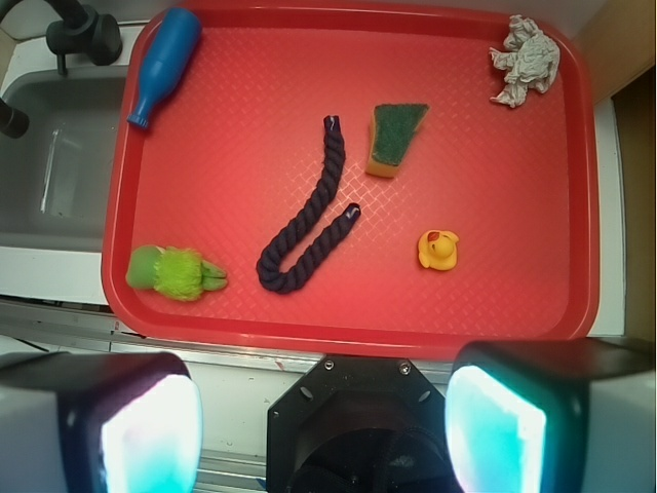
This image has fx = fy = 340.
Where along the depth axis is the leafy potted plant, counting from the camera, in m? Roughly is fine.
No leafy potted plant in this image
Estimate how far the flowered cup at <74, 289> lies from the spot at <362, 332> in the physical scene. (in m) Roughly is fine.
Not in frame
